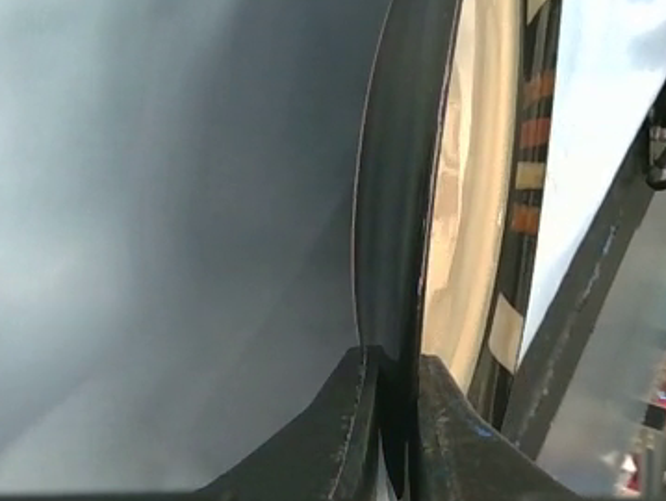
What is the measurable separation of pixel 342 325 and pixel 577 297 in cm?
26.6

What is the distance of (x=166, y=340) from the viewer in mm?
174

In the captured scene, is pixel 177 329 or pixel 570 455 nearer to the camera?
pixel 177 329

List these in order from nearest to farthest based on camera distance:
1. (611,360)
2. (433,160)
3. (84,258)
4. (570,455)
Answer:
1. (433,160)
2. (84,258)
3. (570,455)
4. (611,360)

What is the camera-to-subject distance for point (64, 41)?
13.7cm

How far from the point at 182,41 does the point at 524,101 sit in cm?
14.7

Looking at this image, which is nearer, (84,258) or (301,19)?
(84,258)

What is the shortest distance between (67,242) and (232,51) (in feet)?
0.187

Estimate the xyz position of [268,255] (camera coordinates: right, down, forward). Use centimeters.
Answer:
(-1.7, 0.1, 19.6)

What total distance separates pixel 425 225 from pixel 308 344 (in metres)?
0.107

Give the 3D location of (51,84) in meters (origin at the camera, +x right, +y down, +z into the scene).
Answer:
(-0.050, -0.030, 0.137)

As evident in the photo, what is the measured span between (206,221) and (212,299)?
0.067ft

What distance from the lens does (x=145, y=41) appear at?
0.151m

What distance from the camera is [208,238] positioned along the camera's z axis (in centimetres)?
17.7

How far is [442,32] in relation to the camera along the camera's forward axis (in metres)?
0.119

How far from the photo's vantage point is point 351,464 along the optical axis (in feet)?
0.286

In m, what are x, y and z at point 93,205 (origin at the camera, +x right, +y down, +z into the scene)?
(-0.047, -0.009, 0.150)

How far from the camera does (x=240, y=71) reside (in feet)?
0.569

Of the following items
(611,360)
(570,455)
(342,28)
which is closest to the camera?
(342,28)

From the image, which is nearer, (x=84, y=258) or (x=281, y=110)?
(x=84, y=258)

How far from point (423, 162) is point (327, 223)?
9.5 centimetres

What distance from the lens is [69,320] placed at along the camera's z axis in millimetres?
152

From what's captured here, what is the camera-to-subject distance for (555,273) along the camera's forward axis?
36.2 centimetres
